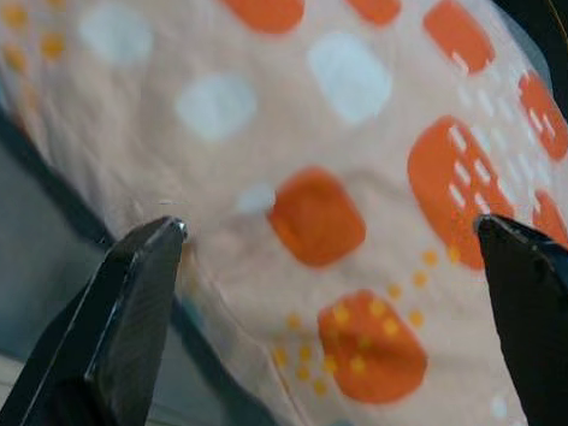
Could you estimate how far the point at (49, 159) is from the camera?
31.8 cm.
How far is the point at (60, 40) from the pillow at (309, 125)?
15.5 cm.
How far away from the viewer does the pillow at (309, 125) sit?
29.7 cm.
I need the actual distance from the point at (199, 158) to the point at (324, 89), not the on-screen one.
8.8 cm.
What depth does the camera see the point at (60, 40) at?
28.6 cm.
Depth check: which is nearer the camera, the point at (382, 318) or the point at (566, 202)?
The point at (382, 318).
